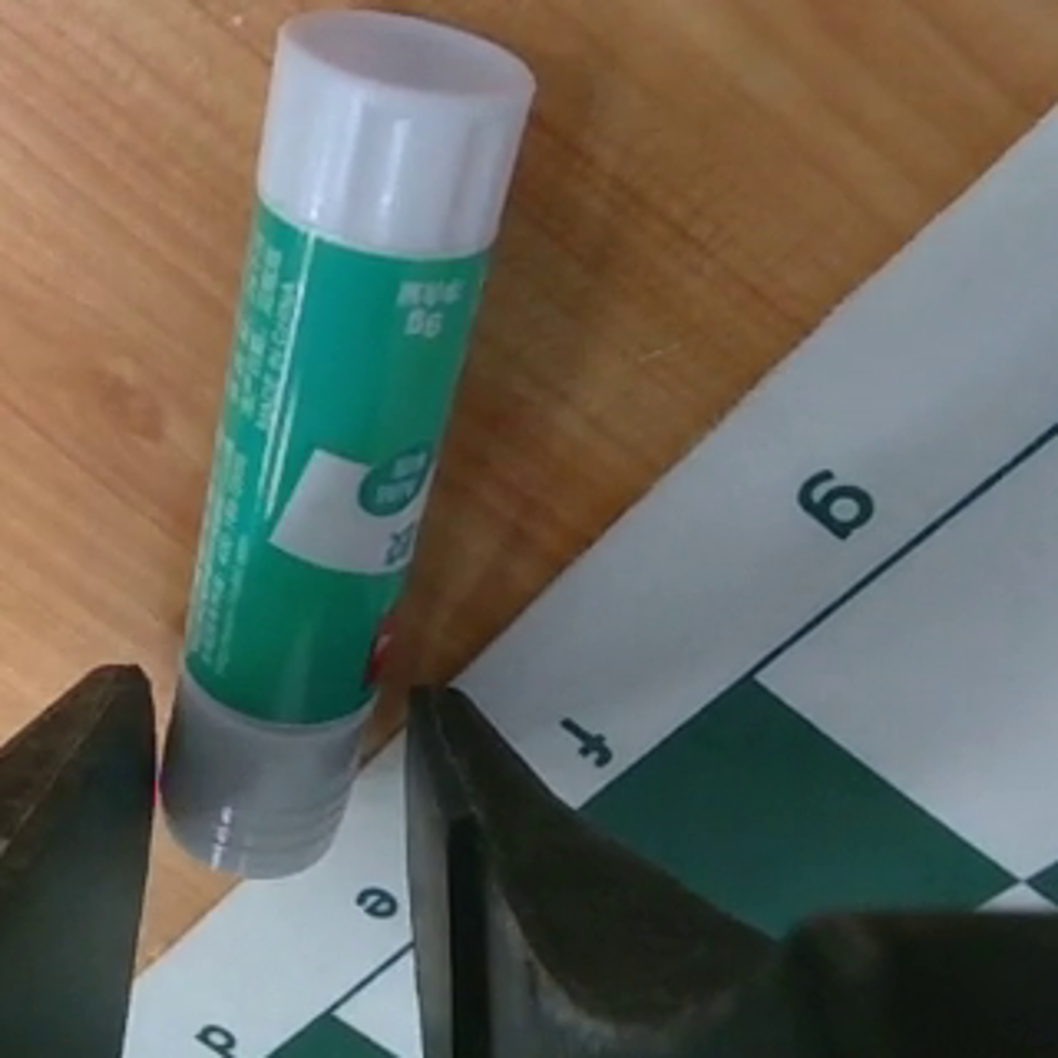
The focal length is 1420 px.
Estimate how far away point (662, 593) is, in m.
0.136
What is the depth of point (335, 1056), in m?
0.184
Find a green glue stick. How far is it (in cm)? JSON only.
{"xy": [398, 97], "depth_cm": 9.9}
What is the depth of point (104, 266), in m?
0.132
